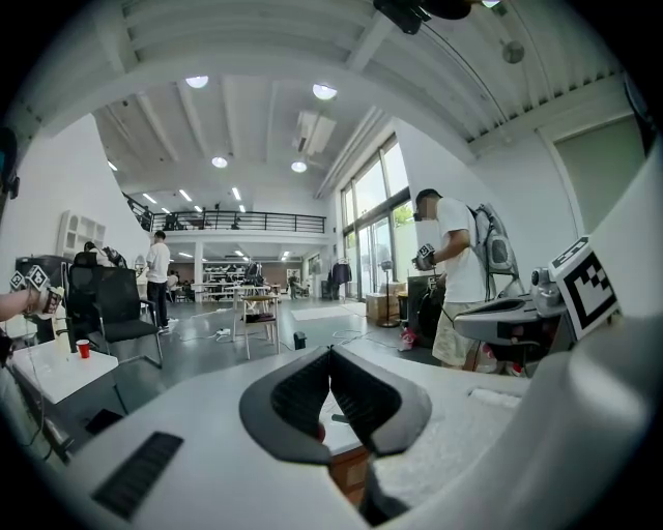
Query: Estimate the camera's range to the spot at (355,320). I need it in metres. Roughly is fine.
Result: Somewhere near 2.96 metres.
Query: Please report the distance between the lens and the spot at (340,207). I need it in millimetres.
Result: Roughly 5676 millimetres.
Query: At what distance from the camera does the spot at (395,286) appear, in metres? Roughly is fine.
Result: Close to 2.87 metres.
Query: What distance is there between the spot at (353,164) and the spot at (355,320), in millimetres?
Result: Close to 4422 millimetres.
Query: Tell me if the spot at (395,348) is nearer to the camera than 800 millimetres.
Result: no
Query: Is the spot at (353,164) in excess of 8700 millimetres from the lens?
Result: no
